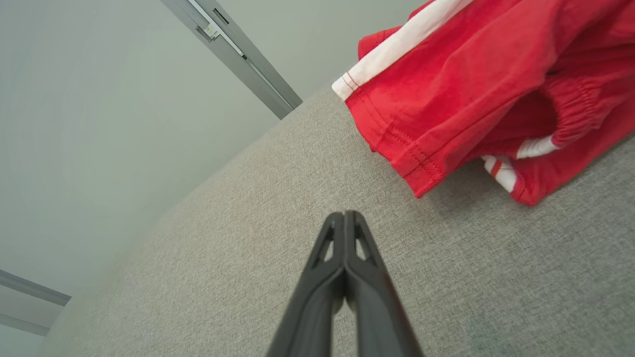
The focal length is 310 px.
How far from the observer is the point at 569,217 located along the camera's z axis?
5.65 inches

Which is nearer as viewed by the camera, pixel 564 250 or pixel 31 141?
pixel 564 250

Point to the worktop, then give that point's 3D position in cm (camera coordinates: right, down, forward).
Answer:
[560,298], at (10.9, 5.3, 12.8)

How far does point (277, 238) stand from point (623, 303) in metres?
0.21

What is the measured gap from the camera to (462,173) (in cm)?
18.9

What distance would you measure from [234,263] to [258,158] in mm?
143

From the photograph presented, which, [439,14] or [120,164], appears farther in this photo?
[120,164]

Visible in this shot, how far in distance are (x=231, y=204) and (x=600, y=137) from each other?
309 millimetres

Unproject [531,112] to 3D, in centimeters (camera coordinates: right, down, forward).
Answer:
(10.1, -3.1, 14.1)

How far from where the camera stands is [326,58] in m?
0.69

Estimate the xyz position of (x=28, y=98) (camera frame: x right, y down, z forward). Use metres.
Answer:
(-0.546, -0.151, 0.599)

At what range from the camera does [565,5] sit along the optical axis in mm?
113

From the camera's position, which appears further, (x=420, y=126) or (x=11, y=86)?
(x=11, y=86)

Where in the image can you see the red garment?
(497, 77)

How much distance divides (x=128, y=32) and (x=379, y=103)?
0.59 m

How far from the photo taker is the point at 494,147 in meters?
0.15

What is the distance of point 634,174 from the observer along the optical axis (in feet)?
0.45

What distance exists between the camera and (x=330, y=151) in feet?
0.94

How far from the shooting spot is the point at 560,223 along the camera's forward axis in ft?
0.47
